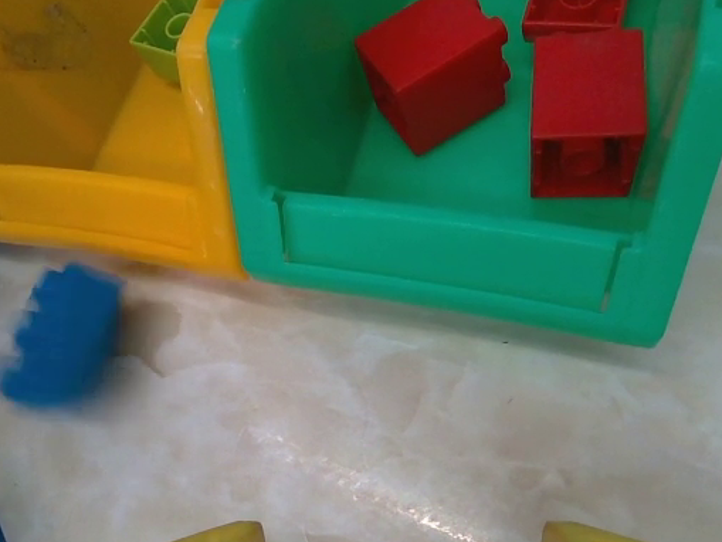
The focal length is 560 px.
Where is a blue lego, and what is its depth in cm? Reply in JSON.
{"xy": [67, 332], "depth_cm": 18.7}
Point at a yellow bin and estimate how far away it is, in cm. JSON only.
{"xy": [77, 149], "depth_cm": 23.2}
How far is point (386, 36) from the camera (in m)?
0.18
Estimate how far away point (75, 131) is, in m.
0.23
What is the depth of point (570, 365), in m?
0.17
